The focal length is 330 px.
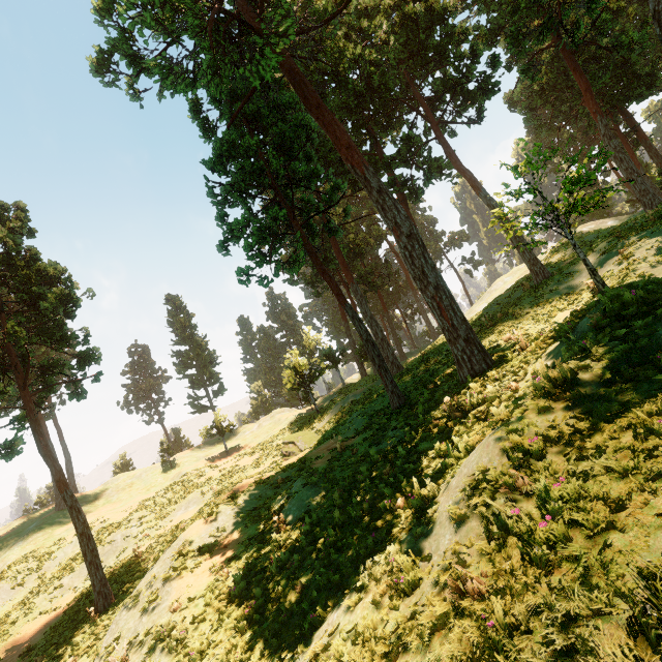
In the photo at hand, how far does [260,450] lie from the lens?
33.8 meters

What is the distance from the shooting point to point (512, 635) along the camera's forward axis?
3049 mm

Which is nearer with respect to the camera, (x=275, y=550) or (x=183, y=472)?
(x=275, y=550)

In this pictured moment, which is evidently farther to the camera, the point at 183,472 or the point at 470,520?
the point at 183,472

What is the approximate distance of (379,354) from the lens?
16.8 meters

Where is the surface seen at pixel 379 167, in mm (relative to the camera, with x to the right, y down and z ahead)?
(4269, -14550, 29375)

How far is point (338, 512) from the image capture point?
1002 cm

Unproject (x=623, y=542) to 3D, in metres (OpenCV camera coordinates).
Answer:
(2.77, 2.01, 3.14)

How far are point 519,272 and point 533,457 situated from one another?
41366mm

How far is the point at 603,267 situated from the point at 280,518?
774 inches

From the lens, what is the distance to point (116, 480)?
136 feet

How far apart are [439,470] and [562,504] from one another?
15.0ft

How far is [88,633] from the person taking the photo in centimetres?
1452

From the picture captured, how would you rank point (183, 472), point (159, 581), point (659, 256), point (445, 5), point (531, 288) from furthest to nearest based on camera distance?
point (183, 472) → point (445, 5) → point (531, 288) → point (659, 256) → point (159, 581)

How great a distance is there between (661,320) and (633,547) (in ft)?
16.2

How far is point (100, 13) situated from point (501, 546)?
91.5 ft

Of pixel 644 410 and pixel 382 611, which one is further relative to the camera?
pixel 382 611

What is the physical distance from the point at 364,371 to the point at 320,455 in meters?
28.9

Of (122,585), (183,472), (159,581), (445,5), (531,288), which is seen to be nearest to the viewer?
(159,581)

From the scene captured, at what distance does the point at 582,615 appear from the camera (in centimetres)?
279

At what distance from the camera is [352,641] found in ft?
16.4

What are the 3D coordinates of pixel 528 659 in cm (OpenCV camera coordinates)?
(161, 268, 270)

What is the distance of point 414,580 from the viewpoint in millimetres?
5016
